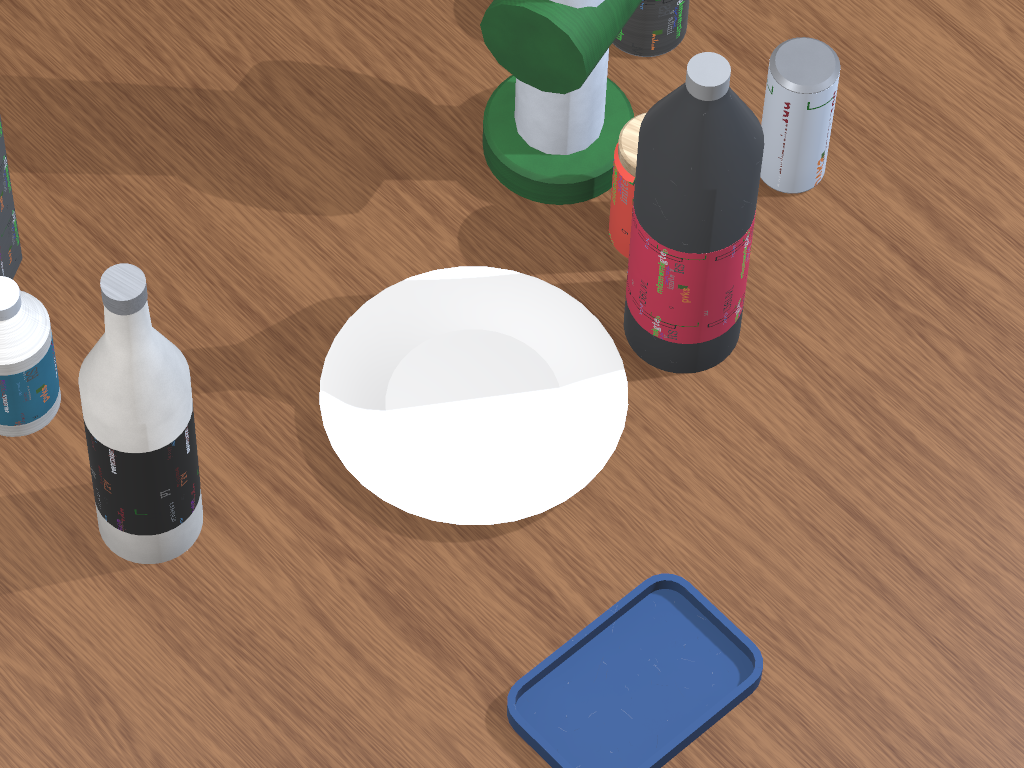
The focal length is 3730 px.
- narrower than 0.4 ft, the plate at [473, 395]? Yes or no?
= No.
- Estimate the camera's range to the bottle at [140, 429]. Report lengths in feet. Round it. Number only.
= 8
